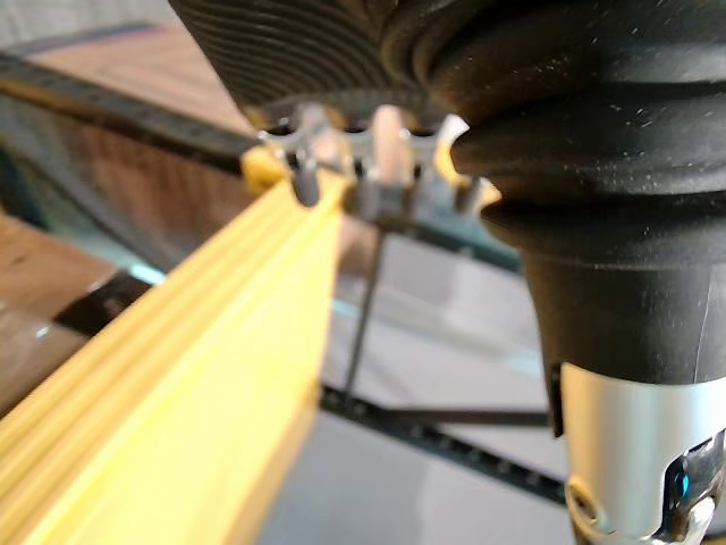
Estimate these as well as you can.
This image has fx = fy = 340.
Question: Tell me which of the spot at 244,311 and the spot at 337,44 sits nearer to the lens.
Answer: the spot at 337,44

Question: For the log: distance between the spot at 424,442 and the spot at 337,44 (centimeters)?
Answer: 65.9 centimeters

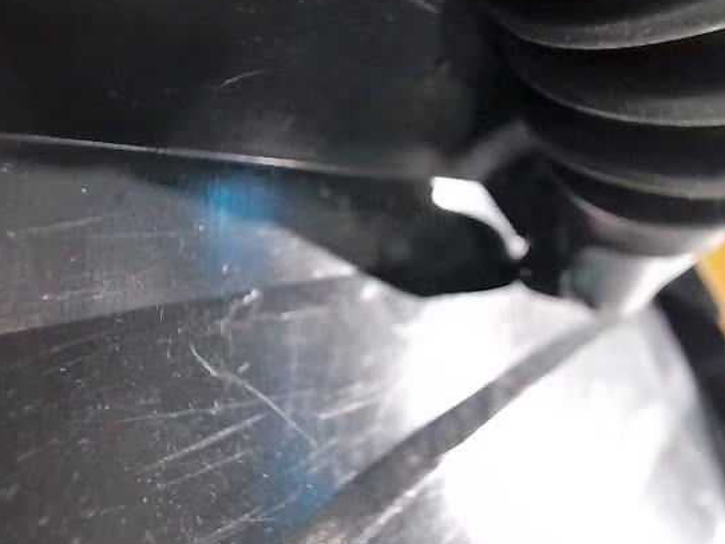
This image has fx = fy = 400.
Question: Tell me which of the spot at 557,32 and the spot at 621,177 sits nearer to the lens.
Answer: the spot at 557,32

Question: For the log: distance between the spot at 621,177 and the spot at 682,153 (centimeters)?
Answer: 1.7 centimeters

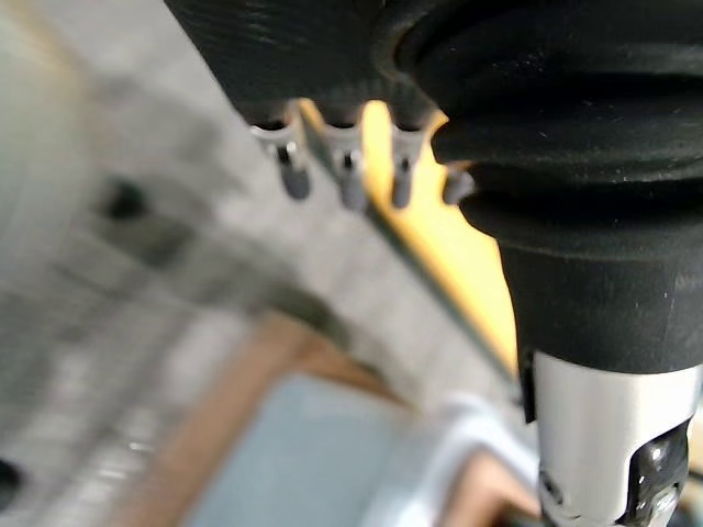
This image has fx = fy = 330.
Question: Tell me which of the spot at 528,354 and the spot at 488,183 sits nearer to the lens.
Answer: the spot at 488,183

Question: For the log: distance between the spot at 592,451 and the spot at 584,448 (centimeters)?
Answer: 0.2 centimeters

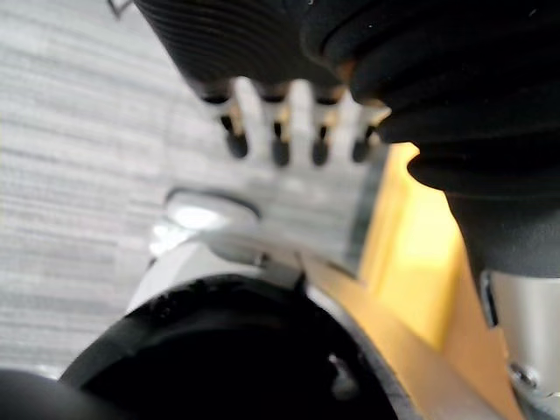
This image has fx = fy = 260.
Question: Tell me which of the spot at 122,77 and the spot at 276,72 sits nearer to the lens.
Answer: the spot at 276,72

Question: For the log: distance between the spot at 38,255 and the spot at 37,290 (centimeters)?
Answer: 6.6 centimeters

